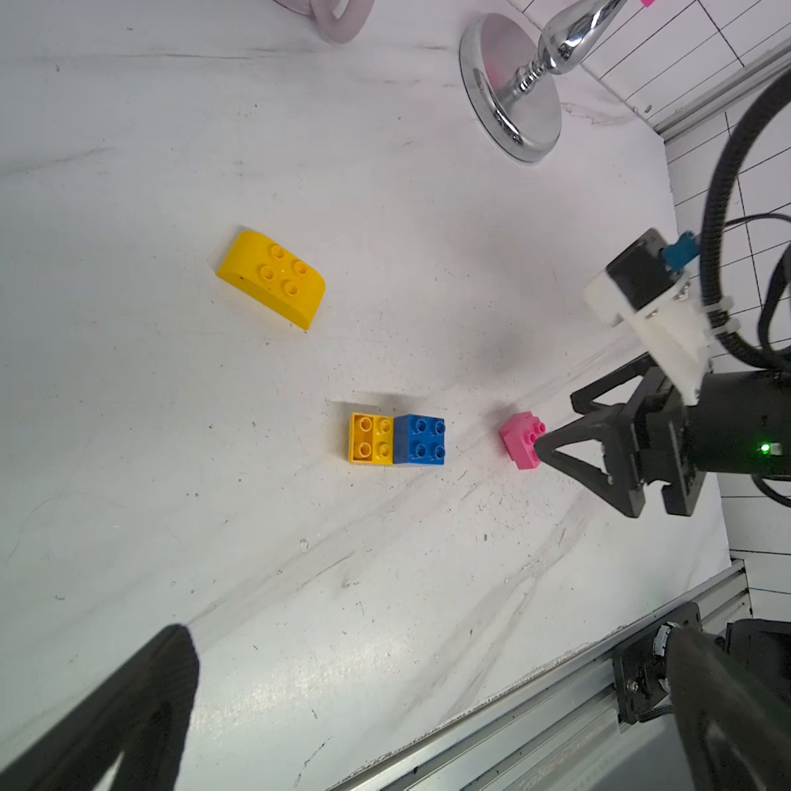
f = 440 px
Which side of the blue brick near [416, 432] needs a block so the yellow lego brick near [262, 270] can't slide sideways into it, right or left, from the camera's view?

left

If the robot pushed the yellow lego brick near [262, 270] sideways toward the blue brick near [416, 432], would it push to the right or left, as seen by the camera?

right

